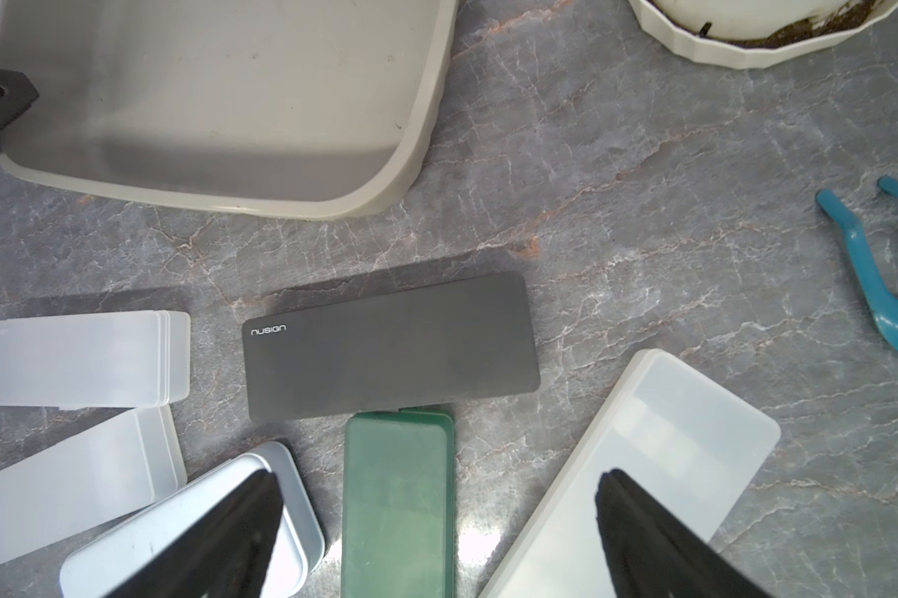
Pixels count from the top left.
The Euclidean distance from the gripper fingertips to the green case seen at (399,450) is 12.6 centimeters.
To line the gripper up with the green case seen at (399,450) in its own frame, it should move 2.3 centimeters to the left and 8.7 centimeters down.
